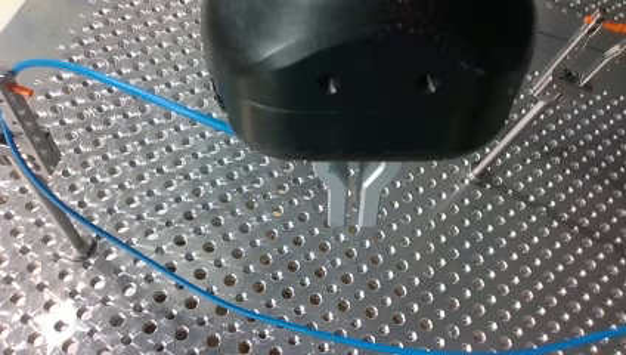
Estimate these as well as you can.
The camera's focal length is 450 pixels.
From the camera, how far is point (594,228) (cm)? It's roughly 38.9 cm from the lens.
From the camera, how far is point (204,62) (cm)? It's roughly 39.2 cm from the lens.
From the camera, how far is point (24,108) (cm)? It's roughly 16.9 cm from the lens.
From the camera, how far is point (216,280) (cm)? It's roughly 30.2 cm from the lens.
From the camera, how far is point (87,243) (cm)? It's roughly 29.3 cm from the lens.
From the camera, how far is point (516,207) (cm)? It's roughly 38.3 cm from the lens.
